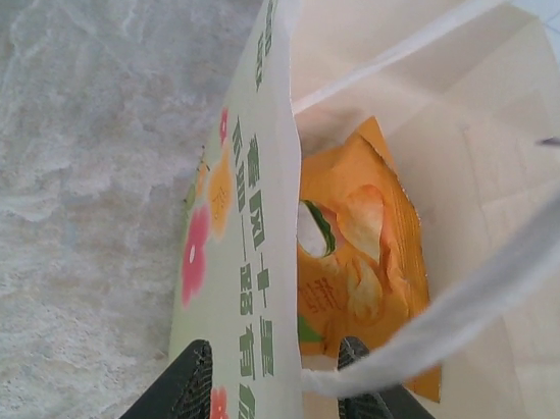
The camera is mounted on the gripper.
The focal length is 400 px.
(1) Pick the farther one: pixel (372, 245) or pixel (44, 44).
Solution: pixel (44, 44)
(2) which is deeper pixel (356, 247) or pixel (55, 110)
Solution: pixel (55, 110)
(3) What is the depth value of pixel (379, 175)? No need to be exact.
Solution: 253 millimetres
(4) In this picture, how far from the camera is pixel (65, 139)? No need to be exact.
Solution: 341 millimetres
